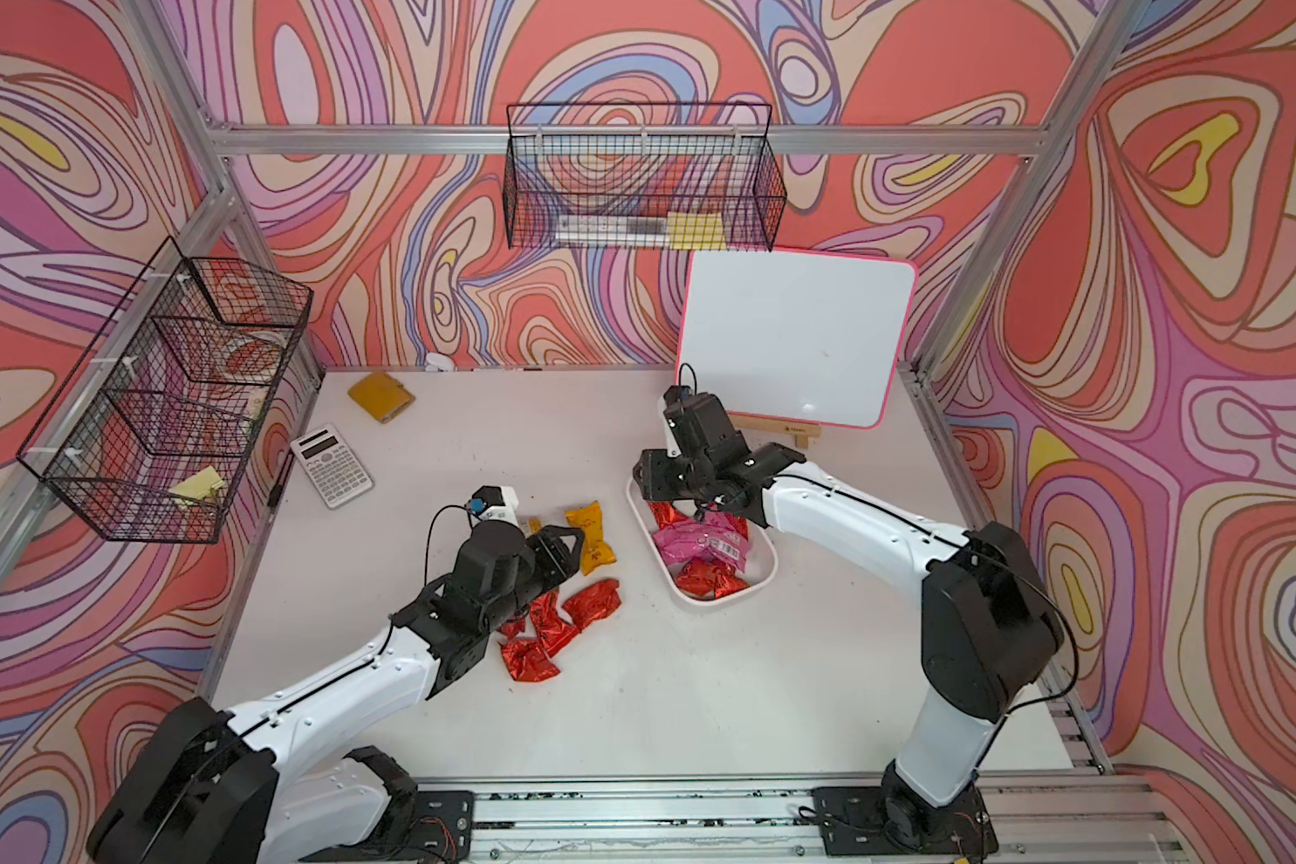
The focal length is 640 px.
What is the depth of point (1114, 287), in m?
0.812
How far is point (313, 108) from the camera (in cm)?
89.2
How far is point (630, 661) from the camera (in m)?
0.880
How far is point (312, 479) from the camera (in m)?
1.048
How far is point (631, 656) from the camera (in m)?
0.884
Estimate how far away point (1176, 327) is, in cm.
72.7
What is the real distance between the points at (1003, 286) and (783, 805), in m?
0.854
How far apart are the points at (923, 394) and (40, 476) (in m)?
1.325
